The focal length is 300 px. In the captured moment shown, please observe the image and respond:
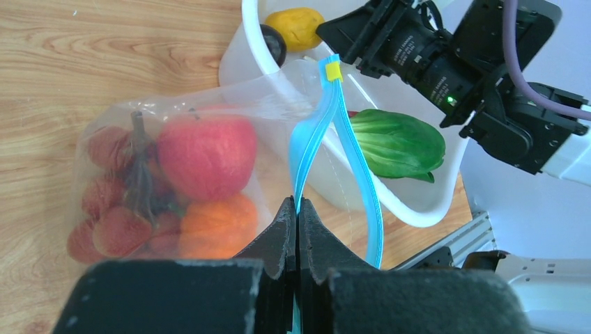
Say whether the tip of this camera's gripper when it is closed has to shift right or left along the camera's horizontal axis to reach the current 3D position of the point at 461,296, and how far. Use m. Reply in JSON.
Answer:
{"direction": "right", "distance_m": 0.018}

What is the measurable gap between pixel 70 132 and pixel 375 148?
1.096ft

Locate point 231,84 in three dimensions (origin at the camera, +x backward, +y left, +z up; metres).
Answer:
(-0.346, 0.080, 0.099)

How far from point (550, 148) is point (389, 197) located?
0.15 m

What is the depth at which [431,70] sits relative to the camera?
30.1 centimetres

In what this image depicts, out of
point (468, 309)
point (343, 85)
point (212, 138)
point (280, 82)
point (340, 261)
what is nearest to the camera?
point (468, 309)

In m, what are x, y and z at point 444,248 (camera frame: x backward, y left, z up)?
(-0.600, -0.288, -0.158)

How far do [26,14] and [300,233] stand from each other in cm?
36.2

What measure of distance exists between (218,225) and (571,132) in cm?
30.2

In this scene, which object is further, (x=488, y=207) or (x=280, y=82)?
(x=488, y=207)

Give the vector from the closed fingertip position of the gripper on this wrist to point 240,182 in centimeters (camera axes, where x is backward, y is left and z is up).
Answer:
(-8.6, 4.6, 0.7)

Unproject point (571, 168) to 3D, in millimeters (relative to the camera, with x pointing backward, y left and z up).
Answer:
(-267, -243, 2)

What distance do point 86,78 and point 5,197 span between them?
0.432 feet

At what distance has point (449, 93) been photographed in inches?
11.69

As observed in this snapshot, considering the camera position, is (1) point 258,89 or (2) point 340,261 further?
(1) point 258,89

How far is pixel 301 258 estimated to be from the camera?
3.15 inches

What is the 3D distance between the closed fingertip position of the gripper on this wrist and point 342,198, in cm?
30.1

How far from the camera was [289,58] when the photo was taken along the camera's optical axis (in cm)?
44.9

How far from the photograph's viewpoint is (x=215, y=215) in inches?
9.37

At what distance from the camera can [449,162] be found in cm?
41.9

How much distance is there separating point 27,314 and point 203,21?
359 mm

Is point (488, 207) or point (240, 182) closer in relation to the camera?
point (240, 182)

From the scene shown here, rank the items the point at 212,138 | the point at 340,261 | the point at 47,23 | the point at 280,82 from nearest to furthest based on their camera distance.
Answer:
the point at 340,261 → the point at 212,138 → the point at 280,82 → the point at 47,23

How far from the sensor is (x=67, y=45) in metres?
0.30

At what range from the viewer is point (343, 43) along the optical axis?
361mm

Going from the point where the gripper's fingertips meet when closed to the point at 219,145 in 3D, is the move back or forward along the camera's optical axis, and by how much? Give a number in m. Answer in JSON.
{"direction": "forward", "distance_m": 0.073}

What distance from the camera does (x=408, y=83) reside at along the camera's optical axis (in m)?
0.33
